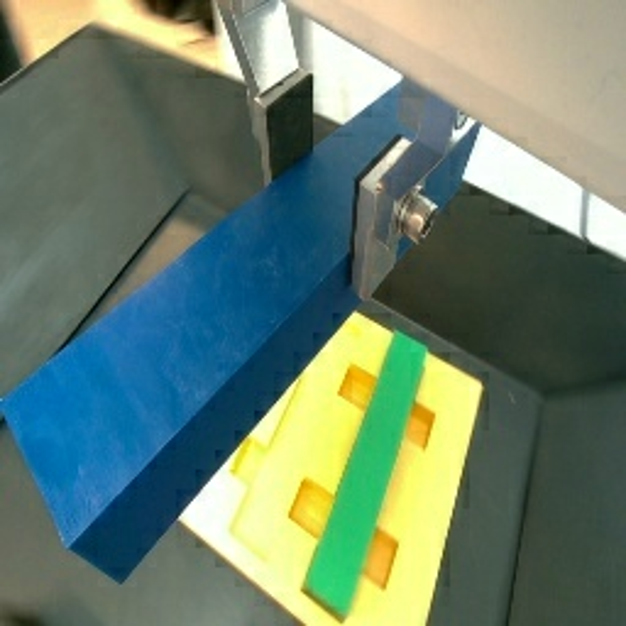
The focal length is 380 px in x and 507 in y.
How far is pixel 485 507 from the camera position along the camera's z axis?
39.6 cm

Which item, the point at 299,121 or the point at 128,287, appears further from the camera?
the point at 128,287

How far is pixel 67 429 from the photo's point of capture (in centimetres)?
10.2

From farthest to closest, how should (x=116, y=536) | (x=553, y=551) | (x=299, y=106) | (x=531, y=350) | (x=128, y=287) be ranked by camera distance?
(x=128, y=287) > (x=531, y=350) > (x=553, y=551) > (x=299, y=106) > (x=116, y=536)

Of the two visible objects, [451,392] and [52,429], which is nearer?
[52,429]

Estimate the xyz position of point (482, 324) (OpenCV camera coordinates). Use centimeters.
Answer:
(20.7, 1.0, 44.4)

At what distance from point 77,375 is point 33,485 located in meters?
0.388

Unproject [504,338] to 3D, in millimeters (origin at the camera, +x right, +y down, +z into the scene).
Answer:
(230, 23, 438)

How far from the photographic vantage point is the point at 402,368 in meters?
0.374

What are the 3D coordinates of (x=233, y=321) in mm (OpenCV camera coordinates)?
(-22, 2, 118)

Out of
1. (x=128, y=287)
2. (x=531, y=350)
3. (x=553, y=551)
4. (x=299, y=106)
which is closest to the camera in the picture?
(x=299, y=106)

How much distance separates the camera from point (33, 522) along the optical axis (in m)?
0.385

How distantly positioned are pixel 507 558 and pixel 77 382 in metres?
0.413

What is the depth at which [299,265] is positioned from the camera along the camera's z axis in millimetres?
130

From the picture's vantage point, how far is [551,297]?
15.18 inches

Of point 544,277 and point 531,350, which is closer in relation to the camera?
point 544,277

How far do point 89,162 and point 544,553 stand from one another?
623mm

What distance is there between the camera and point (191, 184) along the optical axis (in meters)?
0.581

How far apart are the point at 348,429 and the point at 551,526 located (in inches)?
8.11

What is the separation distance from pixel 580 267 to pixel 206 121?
454 millimetres

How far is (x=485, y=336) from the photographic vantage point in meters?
0.450

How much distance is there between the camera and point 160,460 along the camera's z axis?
0.100 m

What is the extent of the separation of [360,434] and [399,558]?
8.5cm
